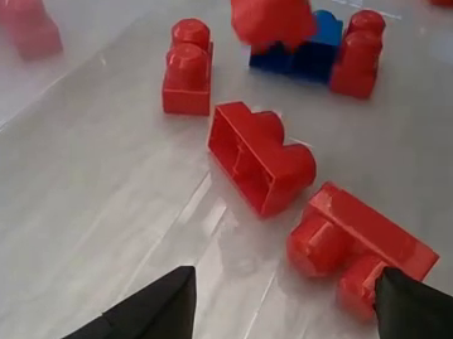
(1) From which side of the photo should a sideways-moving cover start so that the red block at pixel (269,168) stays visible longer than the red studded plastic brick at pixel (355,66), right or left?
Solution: right
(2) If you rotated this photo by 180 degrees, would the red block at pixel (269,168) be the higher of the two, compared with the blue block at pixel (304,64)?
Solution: yes
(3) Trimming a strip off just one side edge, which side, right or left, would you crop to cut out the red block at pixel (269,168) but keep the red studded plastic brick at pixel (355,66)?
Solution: left
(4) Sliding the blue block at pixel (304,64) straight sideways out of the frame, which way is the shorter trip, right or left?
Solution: right
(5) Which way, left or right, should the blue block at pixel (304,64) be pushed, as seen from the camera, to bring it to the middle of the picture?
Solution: left
